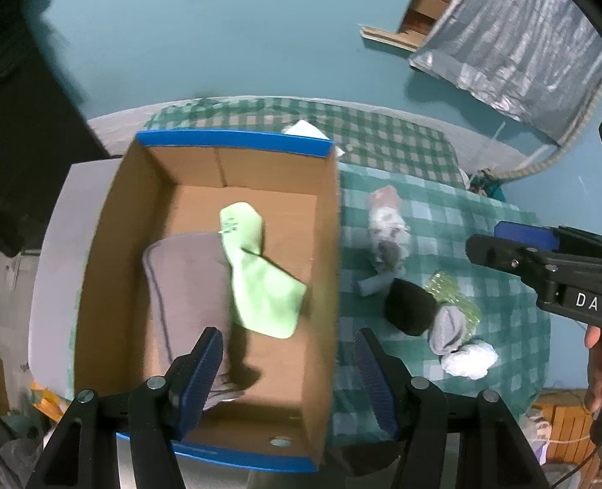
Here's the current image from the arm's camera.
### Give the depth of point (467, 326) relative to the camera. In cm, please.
30.7

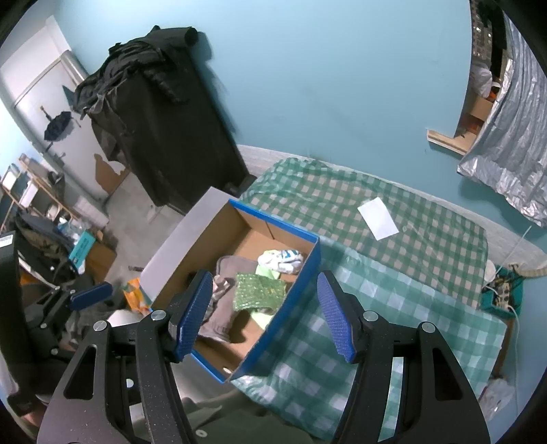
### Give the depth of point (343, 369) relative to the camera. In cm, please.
31.9

